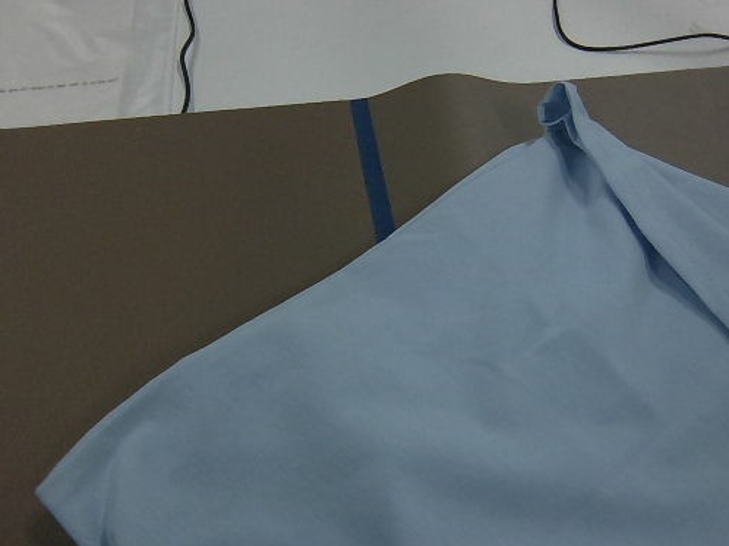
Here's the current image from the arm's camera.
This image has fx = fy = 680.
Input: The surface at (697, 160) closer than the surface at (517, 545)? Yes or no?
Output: No
